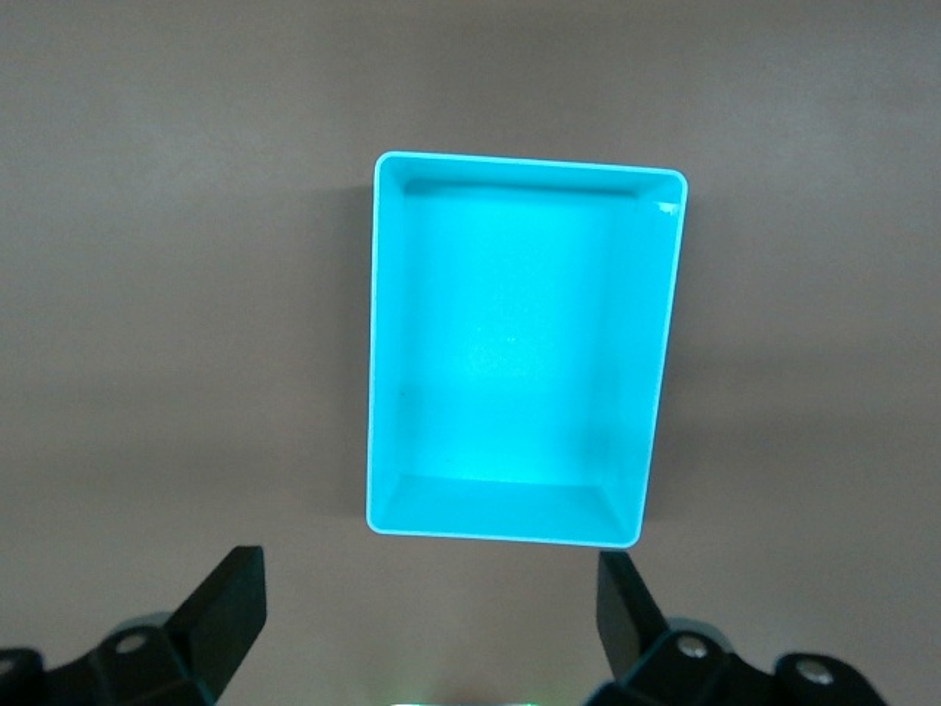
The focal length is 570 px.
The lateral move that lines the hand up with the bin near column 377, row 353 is 6.5 centimetres left.
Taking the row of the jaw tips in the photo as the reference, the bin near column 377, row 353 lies above it.
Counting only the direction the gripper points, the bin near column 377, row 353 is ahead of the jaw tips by 30.7 centimetres.
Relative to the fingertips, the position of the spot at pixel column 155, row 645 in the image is lower.
